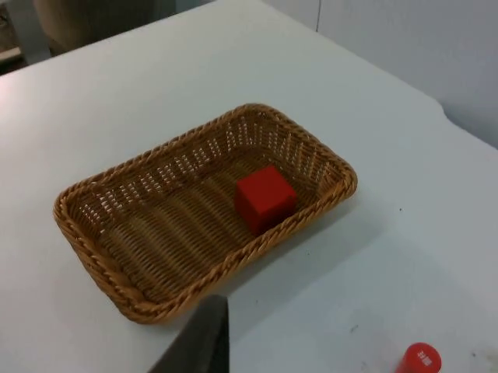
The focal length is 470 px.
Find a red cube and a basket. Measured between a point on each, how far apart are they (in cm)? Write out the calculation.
Red cube: pixel (265, 197), depth ~ 50.7 cm
Basket: pixel (152, 225), depth ~ 54.5 cm
Difference across the image ~ 13.2 cm
Depth difference = 54.5 - 50.7 = 3.8 cm
Total distance = sqrt(difference across the image**2 + depth difference**2) = sqrt(13.2**2 + 3.8**2) = 13.7 cm
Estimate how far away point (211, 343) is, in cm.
8.9
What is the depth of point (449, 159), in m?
0.651
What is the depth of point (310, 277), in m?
0.517
